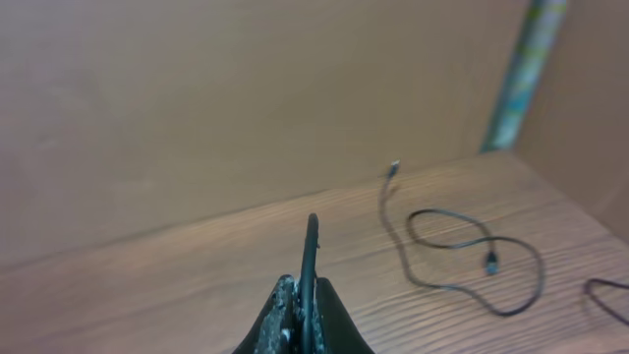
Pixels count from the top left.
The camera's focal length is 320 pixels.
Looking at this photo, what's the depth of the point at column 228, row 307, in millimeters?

The depth is 485 millimeters.

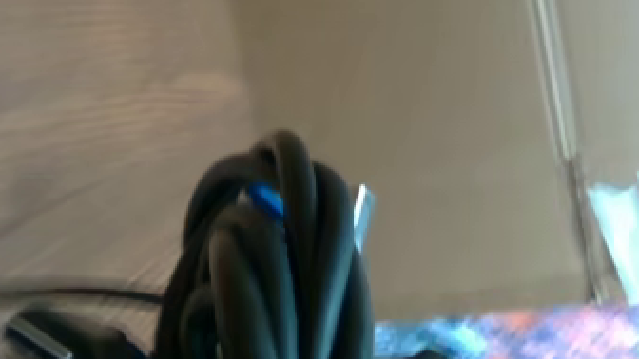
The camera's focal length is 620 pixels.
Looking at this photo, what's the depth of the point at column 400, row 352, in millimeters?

The depth is 999 millimeters.

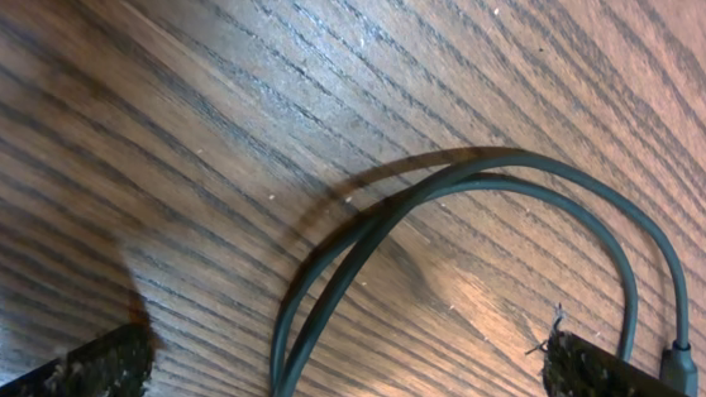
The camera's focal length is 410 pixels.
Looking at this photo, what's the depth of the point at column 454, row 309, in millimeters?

The depth is 131 millimeters.

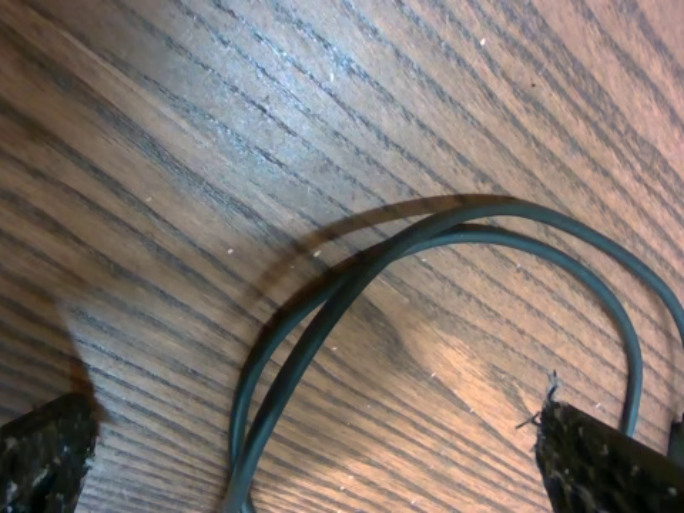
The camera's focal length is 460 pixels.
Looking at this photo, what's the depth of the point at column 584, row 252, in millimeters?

The depth is 141 millimeters.

